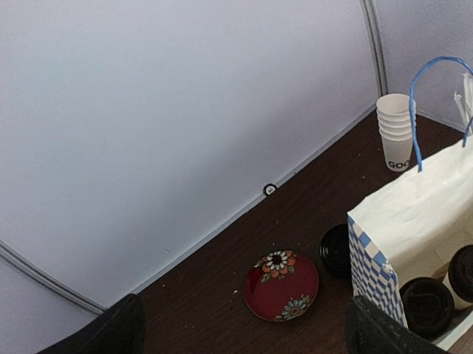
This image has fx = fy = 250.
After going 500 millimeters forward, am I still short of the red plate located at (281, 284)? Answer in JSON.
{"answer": false}
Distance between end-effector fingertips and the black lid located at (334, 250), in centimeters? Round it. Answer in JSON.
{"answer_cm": 37}
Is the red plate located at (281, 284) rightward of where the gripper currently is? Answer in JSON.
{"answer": true}
